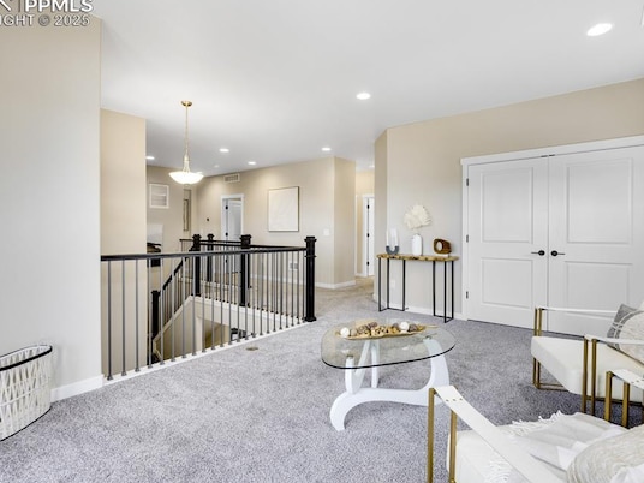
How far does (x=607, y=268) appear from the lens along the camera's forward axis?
361 centimetres

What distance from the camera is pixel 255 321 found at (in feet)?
16.6

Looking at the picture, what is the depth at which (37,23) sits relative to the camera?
223 cm

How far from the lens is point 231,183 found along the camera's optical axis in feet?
28.9

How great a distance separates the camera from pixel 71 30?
7.79 ft

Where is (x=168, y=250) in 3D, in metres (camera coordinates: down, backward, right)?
(0.21, -8.29, -3.65)

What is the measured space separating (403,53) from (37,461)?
3623 millimetres

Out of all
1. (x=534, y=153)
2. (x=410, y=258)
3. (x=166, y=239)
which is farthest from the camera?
(x=166, y=239)

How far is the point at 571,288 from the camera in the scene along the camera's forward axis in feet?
12.5

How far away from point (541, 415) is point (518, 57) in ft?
9.33

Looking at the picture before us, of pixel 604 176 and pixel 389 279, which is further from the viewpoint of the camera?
pixel 389 279

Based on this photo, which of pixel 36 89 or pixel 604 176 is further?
pixel 604 176

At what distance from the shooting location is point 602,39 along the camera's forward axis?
106 inches

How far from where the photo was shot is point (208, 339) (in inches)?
284

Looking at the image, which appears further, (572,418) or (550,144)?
(550,144)

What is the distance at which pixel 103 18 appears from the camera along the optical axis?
252 cm

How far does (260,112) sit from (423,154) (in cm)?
228

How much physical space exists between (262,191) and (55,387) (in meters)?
6.24

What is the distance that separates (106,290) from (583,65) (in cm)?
559

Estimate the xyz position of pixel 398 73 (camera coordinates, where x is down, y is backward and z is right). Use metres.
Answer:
(-1.63, -3.34, 0.74)

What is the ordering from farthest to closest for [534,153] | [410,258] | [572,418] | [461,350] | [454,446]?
[410,258] → [534,153] → [461,350] → [572,418] → [454,446]

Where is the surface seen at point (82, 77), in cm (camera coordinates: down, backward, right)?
(-113, -241, -166)

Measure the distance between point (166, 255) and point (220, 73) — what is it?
1818 millimetres
